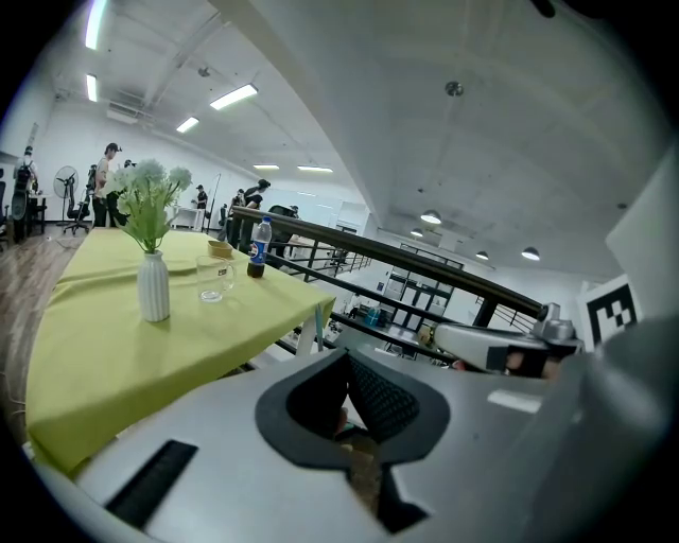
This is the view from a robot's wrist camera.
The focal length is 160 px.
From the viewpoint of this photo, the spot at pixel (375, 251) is 0.69 meters away.
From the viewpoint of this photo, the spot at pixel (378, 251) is 0.68 meters away.
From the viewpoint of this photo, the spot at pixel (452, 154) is 2.30 meters away.
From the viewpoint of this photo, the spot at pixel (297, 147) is 3.72 meters away.
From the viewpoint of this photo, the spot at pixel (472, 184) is 2.82 meters away.
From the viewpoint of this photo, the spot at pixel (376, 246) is 0.68 meters away.
